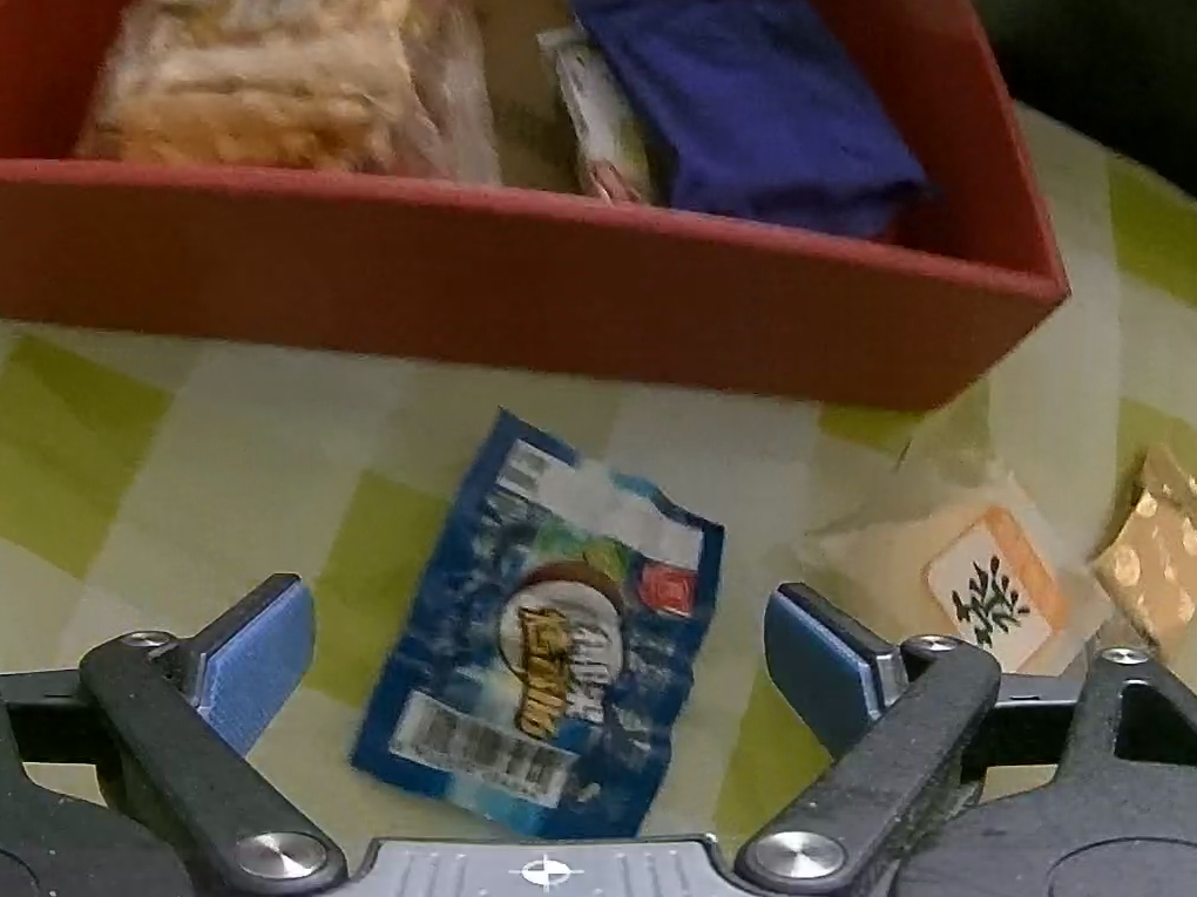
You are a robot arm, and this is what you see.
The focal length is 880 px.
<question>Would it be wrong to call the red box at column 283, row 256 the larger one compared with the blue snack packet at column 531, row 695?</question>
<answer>No</answer>
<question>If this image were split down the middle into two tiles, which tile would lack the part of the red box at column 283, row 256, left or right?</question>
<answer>Right</answer>
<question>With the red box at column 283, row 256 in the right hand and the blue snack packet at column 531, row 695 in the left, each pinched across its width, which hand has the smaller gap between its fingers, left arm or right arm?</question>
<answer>Left arm</answer>
